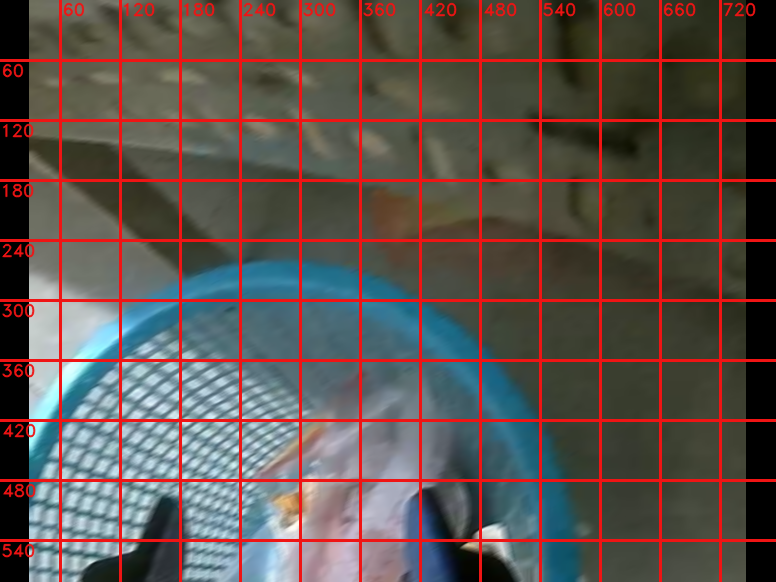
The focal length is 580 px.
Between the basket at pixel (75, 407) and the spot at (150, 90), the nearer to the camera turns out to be the spot at (150, 90).
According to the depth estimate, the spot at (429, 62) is 0.074m from the camera.
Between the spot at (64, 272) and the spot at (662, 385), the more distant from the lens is the spot at (64, 272).
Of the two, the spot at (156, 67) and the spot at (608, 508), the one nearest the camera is the spot at (156, 67).
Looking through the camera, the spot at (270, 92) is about 0.098m away.
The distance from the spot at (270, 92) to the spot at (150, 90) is 0.035m.
